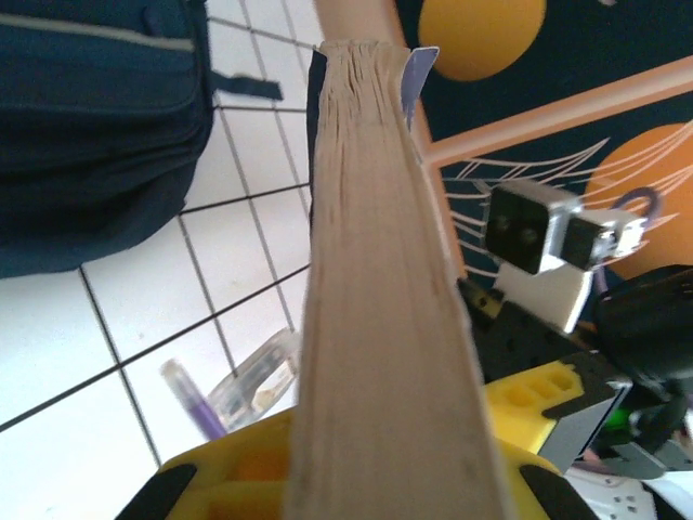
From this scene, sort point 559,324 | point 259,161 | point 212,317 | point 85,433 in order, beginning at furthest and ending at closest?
point 259,161
point 212,317
point 85,433
point 559,324

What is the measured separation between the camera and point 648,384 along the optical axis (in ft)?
0.787

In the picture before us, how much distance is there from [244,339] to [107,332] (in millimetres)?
139

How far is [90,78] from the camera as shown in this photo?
273 mm

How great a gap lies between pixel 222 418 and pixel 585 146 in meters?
0.600

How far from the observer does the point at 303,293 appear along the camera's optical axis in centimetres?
52.6

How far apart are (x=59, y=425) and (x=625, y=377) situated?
1.083 feet

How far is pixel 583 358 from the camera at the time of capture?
19.4 centimetres

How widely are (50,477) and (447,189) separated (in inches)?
25.07

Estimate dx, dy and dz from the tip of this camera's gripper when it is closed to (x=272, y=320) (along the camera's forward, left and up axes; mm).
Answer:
(376, 81, -29)

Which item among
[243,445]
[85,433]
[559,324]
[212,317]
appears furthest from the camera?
[212,317]

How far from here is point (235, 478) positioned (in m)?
0.061

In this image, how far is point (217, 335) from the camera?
1.319 ft

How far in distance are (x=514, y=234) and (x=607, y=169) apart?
1.597 ft

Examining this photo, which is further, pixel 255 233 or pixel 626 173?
pixel 626 173

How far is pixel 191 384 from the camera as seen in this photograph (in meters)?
0.367

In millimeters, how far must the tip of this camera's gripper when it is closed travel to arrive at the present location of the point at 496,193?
182

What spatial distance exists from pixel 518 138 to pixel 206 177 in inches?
18.91

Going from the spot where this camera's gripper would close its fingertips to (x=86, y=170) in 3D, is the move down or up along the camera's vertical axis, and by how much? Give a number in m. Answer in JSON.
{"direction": "up", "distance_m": 0.093}

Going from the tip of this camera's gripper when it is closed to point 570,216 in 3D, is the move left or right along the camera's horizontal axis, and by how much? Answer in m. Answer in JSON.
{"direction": "right", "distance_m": 0.110}

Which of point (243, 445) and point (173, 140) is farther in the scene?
point (173, 140)

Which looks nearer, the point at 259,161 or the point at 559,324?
the point at 559,324

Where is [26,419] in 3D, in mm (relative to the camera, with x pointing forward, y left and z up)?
(264, 198, -98)

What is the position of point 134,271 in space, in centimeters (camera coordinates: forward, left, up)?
(34.3, 16.9, -0.7)

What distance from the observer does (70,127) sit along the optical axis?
0.261 meters

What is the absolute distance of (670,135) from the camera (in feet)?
1.842

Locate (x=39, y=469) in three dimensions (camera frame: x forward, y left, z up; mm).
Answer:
(265, 190, -129)
